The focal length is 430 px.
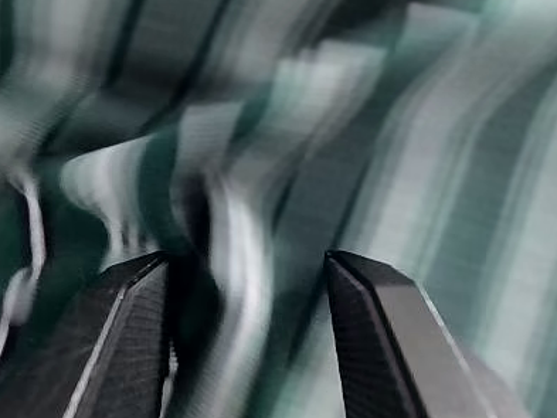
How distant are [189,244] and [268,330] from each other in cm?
2.6

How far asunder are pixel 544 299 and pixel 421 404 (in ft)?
0.22

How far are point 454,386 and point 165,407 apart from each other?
55 millimetres

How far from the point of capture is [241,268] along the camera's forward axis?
90mm

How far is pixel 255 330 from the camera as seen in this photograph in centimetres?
8.9

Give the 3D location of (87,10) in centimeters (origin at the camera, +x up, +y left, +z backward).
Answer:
(4.2, 4.1, -9.2)

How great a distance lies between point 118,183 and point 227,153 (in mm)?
24

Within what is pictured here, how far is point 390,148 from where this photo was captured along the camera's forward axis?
0.357ft

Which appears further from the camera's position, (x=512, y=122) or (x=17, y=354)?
(x=512, y=122)

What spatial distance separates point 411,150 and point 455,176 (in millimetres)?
14

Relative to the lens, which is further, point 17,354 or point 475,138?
point 475,138

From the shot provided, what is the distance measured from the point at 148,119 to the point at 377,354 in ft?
0.23

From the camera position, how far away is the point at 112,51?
9.6cm

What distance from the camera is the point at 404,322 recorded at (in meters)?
0.07

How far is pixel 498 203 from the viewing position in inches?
4.45

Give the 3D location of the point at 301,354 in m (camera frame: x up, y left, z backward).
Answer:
(-0.032, -0.005, -0.094)

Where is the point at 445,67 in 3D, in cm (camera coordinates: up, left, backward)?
(3.3, -3.9, -10.6)

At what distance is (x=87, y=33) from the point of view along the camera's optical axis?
94mm

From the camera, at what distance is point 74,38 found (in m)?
0.09

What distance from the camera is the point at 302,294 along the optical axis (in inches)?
3.91
